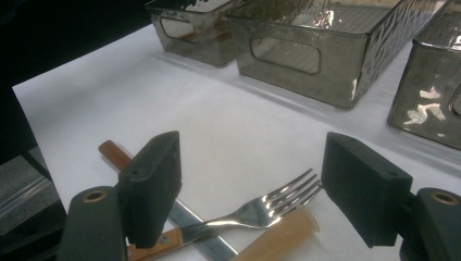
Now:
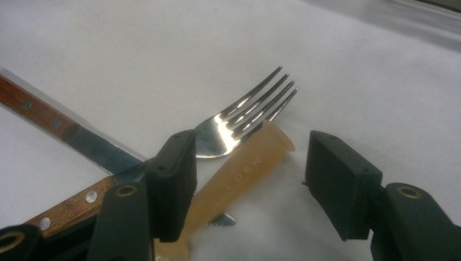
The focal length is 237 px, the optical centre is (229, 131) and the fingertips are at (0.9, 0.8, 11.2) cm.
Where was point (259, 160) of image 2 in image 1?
[291, 231]
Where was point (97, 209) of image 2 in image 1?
[166, 250]
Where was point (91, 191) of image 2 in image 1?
[165, 236]
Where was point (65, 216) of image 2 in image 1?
[142, 252]
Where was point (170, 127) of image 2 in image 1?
[226, 201]
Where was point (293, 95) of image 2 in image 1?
[320, 188]
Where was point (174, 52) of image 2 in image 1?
[236, 149]
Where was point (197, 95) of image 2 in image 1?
[250, 180]
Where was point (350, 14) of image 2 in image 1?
[367, 139]
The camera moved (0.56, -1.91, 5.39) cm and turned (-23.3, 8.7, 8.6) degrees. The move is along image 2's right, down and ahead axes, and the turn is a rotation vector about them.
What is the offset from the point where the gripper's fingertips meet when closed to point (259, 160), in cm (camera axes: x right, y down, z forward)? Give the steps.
Same point in image 1: (291, 231)
Lens distortion: small
Corrected for the turn = (291, 231) rotated by (23.3, -8.7, -8.6) degrees = (256, 122)
Parallax in y = 122 − 160 = -38 px
Pixels from centre = 122 − 131 = -9 px
Depth = (focal length × move down − pixels from centre × move ahead) ÷ parallax = (237 × (-1.91) − (-9) × 5.39) ÷ (-38) = (-452.67 − (-48.51)) ÷ (-38) = -404.16 ÷ (-38) = 10.6 cm
Right of the camera = (x − centre x) × depth ÷ focal length = (259 − 229) × 10.6 ÷ 237 = 1.3 cm
Down from the camera = (y − centre y) × depth ÷ focal length = (160 − 131) × 10.6 ÷ 237 = 1.3 cm
From the fingertips = (right, down, depth) − fingertips = (1.3, 1.3, 10.6) − (0.9, 0.8, 11.2) = (0.4, 0.5, -0.6) cm
Between the fingers? yes
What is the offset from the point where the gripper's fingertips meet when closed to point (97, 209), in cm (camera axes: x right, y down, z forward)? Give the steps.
Same point in image 1: (166, 250)
Lens distortion: small
Corrected for the turn = (166, 250) rotated by (23.3, -8.7, -8.6) degrees = (146, 158)
Parallax in y = 158 − 209 = -51 px
Pixels from centre = 158 − 131 = 27 px
Depth = (focal length × move down − pixels from centre × move ahead) ÷ parallax = (237 × (-1.91) − 27 × 5.39) ÷ (-51) = (-452.67 − 145.53) ÷ (-51) = -598.2 ÷ (-51) = 11.7 cm
Right of the camera = (x − centre x) × depth ÷ focal length = (97 − 229) × 11.7 ÷ 237 = -6.5 cm
Down from the camera = (y − centre y) × depth ÷ focal length = (209 − 131) × 11.7 ÷ 237 = 3.9 cm
From the fingertips = (right, down, depth) − fingertips = (-6.5, 3.9, 11.7) − (0.9, 0.8, 11.2) = (-7.4, 3.1, 0.5) cm
Between the fingers? no
